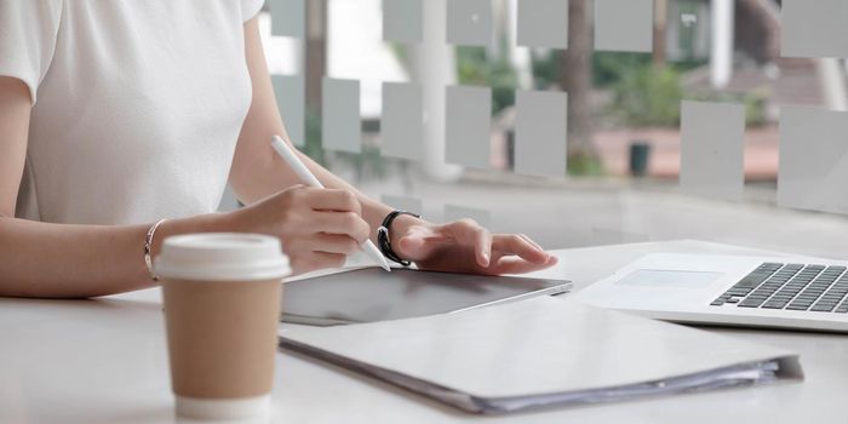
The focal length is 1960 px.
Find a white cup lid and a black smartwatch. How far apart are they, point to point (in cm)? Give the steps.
White cup lid: pixel (222, 257), depth ≈ 126.0 cm
Black smartwatch: pixel (385, 236), depth ≈ 194.2 cm
Difference in the image plane ≈ 9.2 cm
Depth difference = 194.2 - 126.0 = 68.2 cm
Straight-line distance = √(difference in the image plane² + depth difference²) = √(9.2² + 68.2²) = 68.8 cm
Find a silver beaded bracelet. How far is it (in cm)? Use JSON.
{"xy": [150, 248], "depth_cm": 172.1}
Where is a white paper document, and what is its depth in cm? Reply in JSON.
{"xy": [542, 355], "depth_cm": 141.8}
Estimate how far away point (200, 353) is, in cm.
128.7
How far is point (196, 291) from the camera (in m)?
1.269
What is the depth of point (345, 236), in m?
1.669
